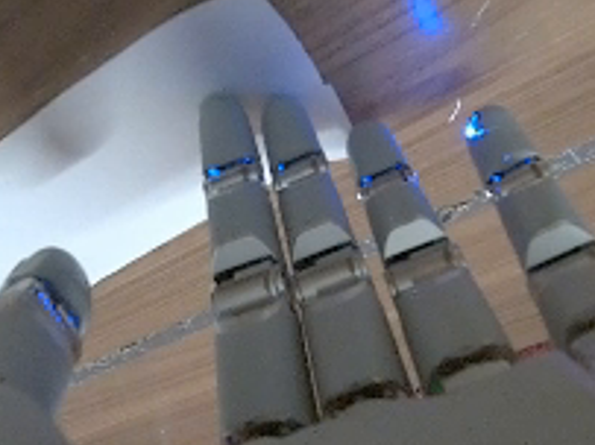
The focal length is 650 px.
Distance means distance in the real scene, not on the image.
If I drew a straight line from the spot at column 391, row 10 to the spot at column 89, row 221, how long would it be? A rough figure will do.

4in

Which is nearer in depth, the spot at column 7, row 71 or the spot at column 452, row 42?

the spot at column 7, row 71

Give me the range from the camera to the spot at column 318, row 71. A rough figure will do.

6in

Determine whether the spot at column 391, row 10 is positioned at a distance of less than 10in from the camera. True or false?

true

